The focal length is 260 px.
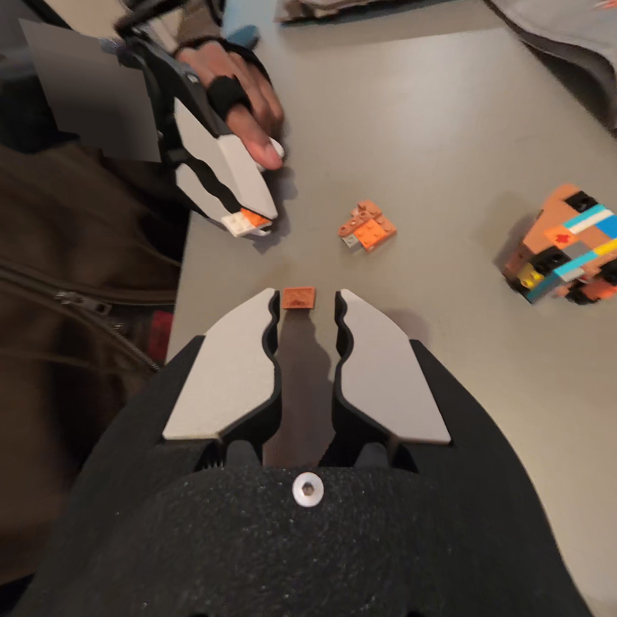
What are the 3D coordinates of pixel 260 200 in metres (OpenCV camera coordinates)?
(-0.032, -0.072, 0.173)

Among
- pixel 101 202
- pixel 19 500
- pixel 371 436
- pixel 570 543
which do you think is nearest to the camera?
pixel 371 436

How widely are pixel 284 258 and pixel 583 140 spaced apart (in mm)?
198

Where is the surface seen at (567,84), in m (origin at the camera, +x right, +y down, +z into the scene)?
(0.167, -0.145, 0.167)

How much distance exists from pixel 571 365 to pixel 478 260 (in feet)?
0.23

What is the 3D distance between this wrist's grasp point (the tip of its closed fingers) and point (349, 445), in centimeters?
9.1

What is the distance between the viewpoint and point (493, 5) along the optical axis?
206mm

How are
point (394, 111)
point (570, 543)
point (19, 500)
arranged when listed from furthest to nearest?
point (394, 111) → point (19, 500) → point (570, 543)

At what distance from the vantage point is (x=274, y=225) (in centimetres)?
22.2

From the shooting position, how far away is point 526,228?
5.92 inches

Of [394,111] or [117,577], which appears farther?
[394,111]

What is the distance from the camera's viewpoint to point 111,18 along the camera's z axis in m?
1.92

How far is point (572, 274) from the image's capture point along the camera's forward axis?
0.354 feet

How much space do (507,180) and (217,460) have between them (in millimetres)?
213

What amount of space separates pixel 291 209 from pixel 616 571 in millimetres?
260

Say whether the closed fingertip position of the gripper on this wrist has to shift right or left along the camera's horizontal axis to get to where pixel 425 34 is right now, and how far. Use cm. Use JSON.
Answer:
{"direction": "right", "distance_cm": 10.2}

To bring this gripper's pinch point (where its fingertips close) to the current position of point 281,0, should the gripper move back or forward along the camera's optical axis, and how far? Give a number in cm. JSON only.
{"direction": "forward", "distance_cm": 14.2}

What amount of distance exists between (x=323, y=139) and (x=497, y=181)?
14.5 cm

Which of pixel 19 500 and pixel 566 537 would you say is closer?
pixel 566 537

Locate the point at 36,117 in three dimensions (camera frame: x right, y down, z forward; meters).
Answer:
(-0.161, -0.114, 0.154)

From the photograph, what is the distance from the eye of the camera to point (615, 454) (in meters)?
0.11

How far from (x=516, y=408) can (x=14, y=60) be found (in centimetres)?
32.1

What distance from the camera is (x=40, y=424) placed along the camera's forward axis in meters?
0.17

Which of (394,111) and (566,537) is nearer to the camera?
(566,537)

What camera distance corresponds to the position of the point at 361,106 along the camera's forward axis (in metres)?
0.23

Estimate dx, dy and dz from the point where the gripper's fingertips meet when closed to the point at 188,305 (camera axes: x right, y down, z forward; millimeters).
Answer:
(-105, 6, 84)

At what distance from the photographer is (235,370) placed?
0.08 meters
